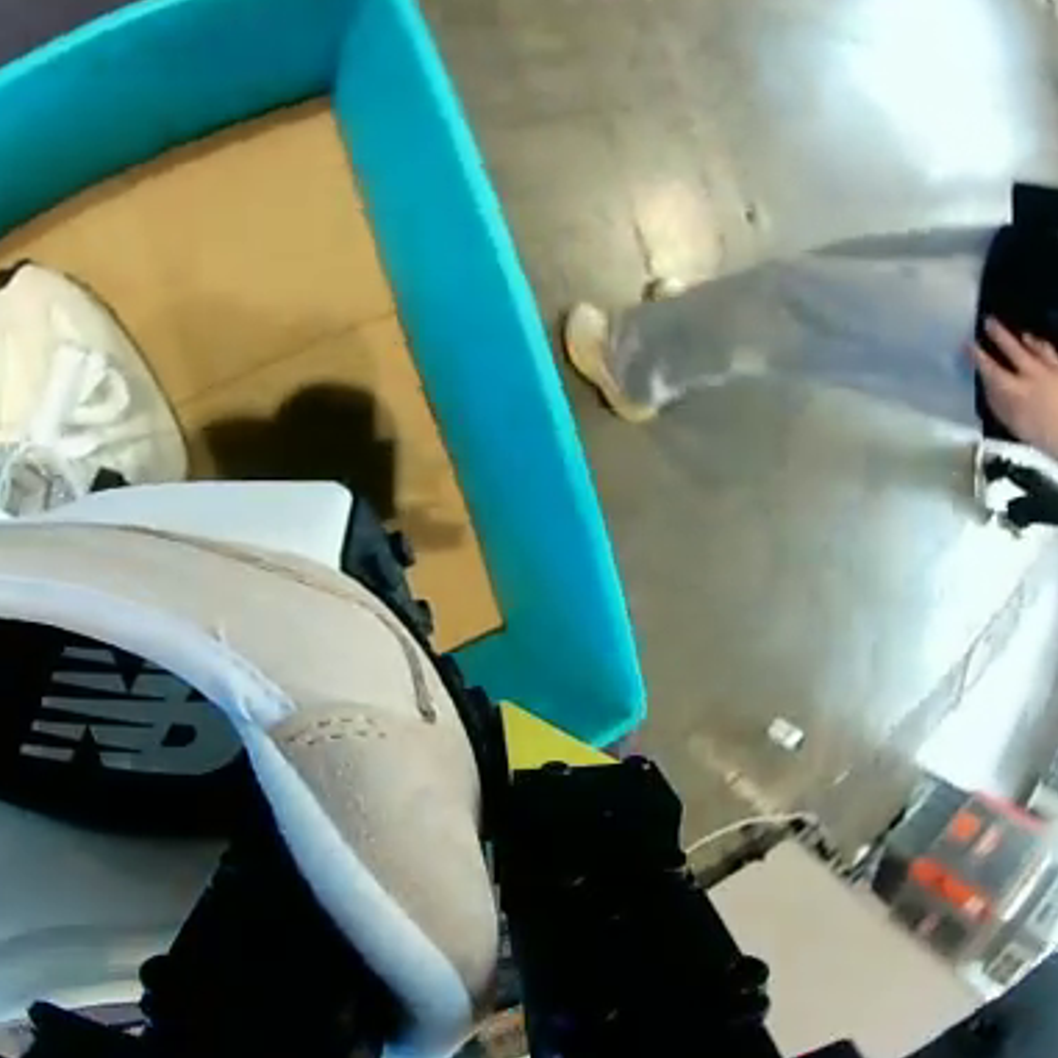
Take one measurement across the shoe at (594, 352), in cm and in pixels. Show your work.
Actual span: about 27.2 cm
Endpoints: (572, 310), (632, 420)
Span in the image = sqrt((632 - 572)^2 + (420 - 310)^2) = 125 px
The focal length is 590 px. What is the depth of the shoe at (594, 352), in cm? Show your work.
Depth = focal length * actual span / span in the image = 590 * 27.2 / 125 = 128.4 cm
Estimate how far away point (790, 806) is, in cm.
188.9
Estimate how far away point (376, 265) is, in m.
0.31
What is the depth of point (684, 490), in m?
1.36
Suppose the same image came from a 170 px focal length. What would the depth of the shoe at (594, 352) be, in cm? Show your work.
Depth = focal length * actual span / span in the image = 170 * 27.2 / 125 = 37.0 cm
